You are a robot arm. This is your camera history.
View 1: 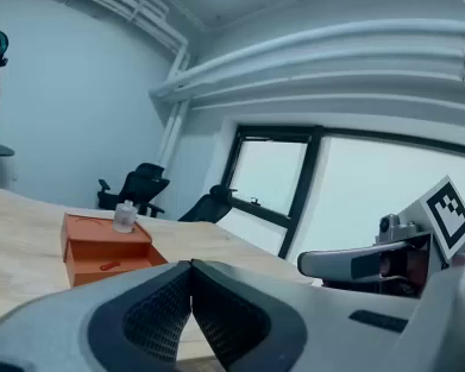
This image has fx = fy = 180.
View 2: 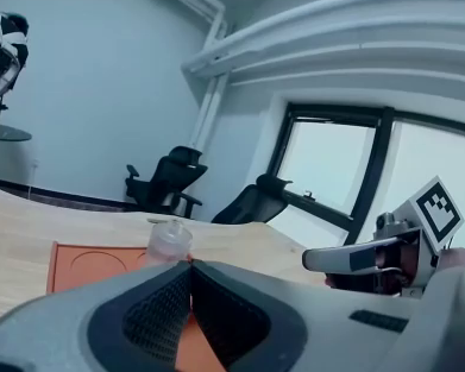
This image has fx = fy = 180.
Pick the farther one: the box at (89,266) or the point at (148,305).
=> The box at (89,266).
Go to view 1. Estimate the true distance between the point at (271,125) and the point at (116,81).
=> Roughly 6.6 feet.
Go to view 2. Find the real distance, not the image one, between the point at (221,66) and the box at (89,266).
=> Roughly 6.8 feet.
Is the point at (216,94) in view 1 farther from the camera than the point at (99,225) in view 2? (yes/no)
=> Yes.
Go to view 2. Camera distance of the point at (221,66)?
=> Roughly 5.6 feet.
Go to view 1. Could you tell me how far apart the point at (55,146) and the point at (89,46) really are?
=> Roughly 4.4 feet.
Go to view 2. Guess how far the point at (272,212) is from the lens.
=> Roughly 4.2 feet.
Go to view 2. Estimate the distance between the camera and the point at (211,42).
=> Roughly 5.3 feet.
